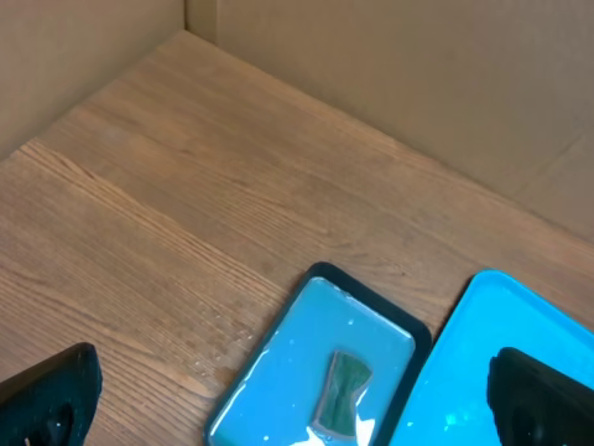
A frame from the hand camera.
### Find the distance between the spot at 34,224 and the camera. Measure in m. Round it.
around 0.54 m

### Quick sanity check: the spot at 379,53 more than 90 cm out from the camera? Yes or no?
no

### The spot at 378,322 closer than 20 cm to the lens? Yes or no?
no

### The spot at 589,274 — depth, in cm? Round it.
around 67 cm

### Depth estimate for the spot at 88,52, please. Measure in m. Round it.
around 0.65 m

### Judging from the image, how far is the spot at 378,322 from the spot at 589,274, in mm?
around 402 mm

